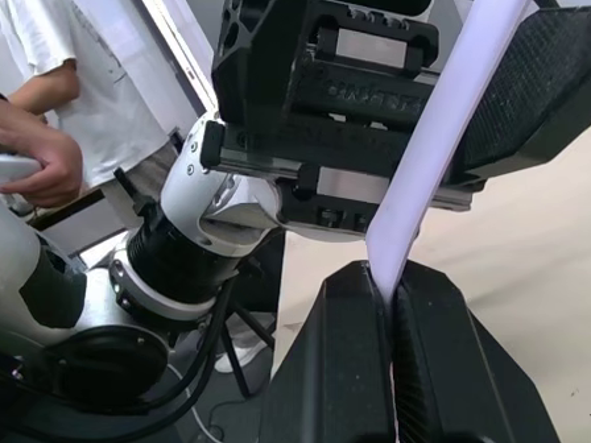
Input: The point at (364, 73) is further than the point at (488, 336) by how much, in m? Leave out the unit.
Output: 0.060
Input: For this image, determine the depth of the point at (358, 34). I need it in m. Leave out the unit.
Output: 0.134
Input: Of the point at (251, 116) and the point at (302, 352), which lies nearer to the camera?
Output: point at (302, 352)
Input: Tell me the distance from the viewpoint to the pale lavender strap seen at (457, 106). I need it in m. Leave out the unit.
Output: 0.076
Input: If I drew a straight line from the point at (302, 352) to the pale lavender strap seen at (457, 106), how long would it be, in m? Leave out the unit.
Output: 0.042
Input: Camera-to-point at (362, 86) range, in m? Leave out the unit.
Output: 0.131
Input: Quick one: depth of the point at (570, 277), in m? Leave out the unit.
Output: 0.275
